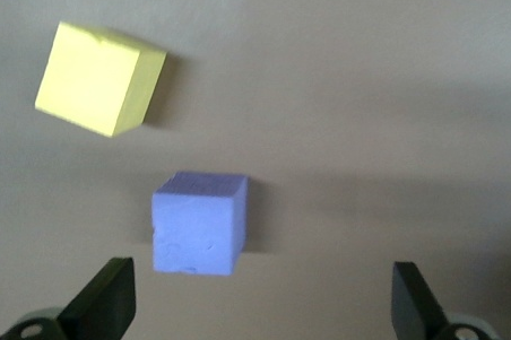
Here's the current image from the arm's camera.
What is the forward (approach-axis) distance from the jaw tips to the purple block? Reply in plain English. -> Roughly 0.151 meters ahead of the tips.
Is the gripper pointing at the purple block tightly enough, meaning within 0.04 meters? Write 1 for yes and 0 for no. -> 0
